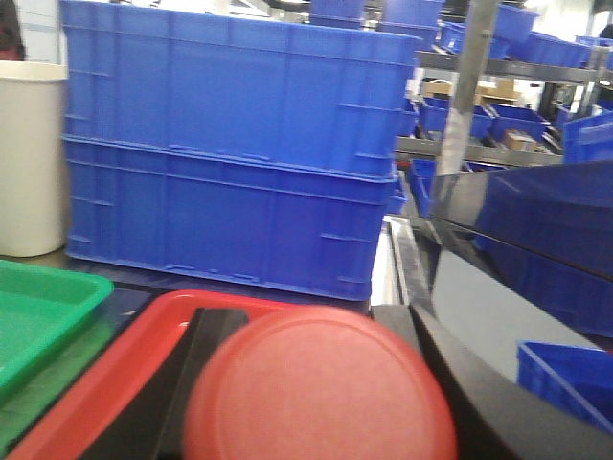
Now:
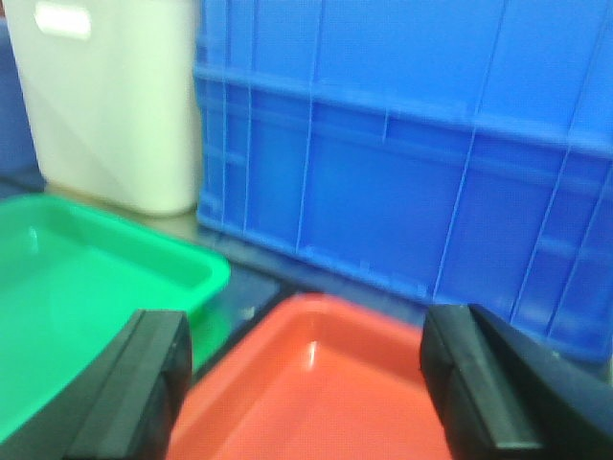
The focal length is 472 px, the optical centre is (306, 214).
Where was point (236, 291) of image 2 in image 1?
[116, 301]
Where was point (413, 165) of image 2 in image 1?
[239, 194]
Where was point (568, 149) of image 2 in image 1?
[329, 174]
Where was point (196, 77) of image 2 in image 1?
[66, 145]
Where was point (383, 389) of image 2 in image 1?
hidden
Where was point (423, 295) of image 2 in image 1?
[257, 282]
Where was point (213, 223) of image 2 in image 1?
[84, 256]
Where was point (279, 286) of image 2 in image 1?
[149, 293]
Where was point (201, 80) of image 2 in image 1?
[70, 148]
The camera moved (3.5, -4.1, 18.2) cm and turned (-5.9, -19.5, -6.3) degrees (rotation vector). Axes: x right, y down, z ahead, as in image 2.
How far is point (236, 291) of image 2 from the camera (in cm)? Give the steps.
In image 1: (116, 301)
Lens distortion: small
Corrected for the turn = (116, 301) rotated by (5.9, 19.5, 6.3) degrees = (282, 236)
Parallax in y = 236 - 291 = -55 px
Pixels from centre = 236 - 214 = 22 px
Depth = (focal length × move down - pixels from centre × move ahead) / parallax = (472 × (-4.1) - 22 × 18.2) / (-55) = (-1935.2 - 400.4) / (-55) = -2335.6 / (-55) = 42.5 cm
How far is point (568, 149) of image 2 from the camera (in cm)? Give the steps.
In image 1: (329, 174)
Lens distortion: small
Corrected for the turn = (329, 174) rotated by (5.9, 19.5, 6.3) degrees = (509, 131)
Parallax in x = 509 - 568 = -59 px
Pixels from centre = 509 - 306 = 203 px
Depth = (focal length × move right - pixels from centre × move ahead) / parallax = (472 × 3.5 - 203 × 18.2) / (-59) = (1652 - 3694.6) / (-59) = -2042.6 / (-59) = 34.6 cm
